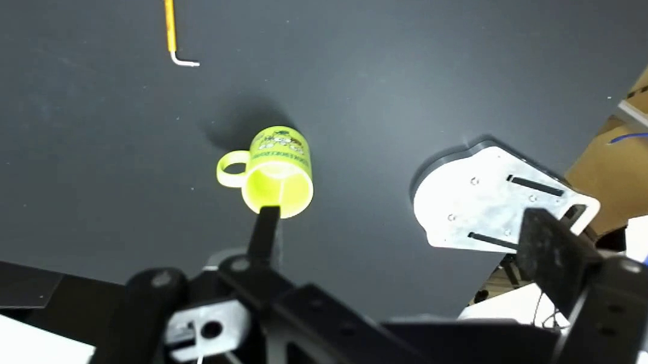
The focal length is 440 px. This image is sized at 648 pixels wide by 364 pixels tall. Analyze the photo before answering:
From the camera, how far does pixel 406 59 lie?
55.7 centimetres

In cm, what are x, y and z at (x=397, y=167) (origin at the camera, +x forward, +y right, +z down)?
(64.8, 10.8, -2.2)

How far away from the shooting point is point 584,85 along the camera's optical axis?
58.8 cm

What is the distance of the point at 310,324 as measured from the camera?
0.285 ft

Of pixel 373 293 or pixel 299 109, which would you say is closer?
pixel 299 109

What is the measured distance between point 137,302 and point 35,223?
69.7 centimetres

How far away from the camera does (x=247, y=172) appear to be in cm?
52.9

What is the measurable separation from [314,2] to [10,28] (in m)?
0.356

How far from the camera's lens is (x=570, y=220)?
0.704 metres

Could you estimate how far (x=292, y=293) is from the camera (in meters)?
0.097

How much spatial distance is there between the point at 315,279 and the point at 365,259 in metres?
0.095

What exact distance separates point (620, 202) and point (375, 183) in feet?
2.694

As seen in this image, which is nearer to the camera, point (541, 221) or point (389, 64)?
point (541, 221)

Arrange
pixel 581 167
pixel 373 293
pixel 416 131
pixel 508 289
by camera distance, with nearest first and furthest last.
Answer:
1. pixel 416 131
2. pixel 373 293
3. pixel 581 167
4. pixel 508 289

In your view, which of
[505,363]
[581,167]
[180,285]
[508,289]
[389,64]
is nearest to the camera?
[505,363]

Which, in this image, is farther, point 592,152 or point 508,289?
point 508,289

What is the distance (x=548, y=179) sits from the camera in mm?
647

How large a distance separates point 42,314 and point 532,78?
1064 millimetres

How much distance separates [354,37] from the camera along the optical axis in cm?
53.7

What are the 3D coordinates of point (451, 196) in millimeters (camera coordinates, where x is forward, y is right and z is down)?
(655, 187, 22)

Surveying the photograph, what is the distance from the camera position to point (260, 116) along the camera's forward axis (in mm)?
591

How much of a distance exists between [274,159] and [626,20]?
1.524 feet

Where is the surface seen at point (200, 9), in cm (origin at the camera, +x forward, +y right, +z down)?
(50.9, -14.4, -20.2)
